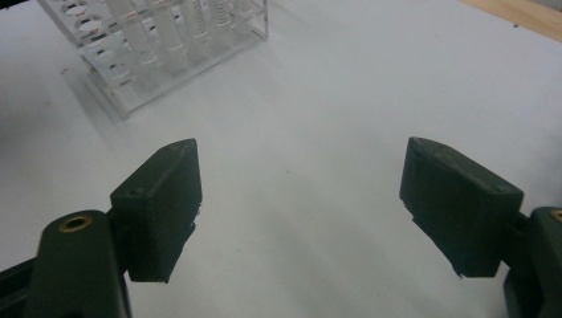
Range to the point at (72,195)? 197 millimeters
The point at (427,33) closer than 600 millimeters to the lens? yes
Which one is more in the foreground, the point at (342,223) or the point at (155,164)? the point at (155,164)
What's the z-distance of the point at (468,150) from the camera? 209 millimeters
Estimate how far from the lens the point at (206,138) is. 221 millimeters
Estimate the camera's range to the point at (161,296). 161 millimeters
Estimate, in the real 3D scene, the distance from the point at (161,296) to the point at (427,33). 318 millimeters
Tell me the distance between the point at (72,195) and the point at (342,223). 184 millimeters
